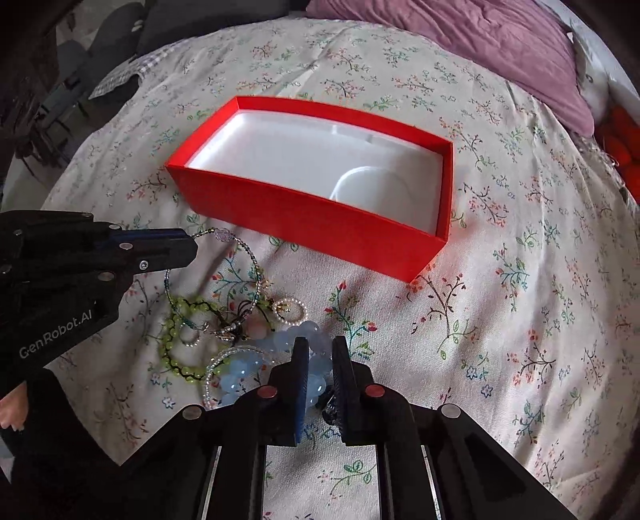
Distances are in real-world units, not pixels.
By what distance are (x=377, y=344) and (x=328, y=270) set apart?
0.190ft

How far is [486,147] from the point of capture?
0.21m

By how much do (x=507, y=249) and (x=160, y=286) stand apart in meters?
0.28

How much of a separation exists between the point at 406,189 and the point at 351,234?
0.05m

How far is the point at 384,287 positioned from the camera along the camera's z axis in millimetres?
160

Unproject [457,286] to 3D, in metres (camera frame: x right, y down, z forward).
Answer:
(0.097, 0.004, 0.156)

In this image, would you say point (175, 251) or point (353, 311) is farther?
point (353, 311)

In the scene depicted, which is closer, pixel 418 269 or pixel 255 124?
pixel 418 269

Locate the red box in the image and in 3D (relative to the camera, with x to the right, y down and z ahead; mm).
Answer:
(320, 224), at (0, -32, 136)

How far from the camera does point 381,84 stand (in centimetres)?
24.1

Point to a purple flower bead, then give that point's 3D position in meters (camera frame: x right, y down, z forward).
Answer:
(222,235), at (-0.074, -0.035, 0.174)

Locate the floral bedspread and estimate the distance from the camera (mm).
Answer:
(519, 280), 158 mm

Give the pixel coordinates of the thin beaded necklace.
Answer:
(240, 244)

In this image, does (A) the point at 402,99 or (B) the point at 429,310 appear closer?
(B) the point at 429,310

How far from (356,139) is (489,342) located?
175 millimetres

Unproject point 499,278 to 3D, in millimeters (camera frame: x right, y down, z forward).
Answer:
(142, -3, 160)

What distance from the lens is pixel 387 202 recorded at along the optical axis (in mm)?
141

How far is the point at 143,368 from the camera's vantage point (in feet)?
0.44

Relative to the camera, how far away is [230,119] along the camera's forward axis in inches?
6.41

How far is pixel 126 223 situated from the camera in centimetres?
17.4

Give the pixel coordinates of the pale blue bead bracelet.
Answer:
(288, 340)

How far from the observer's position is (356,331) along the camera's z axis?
149 mm
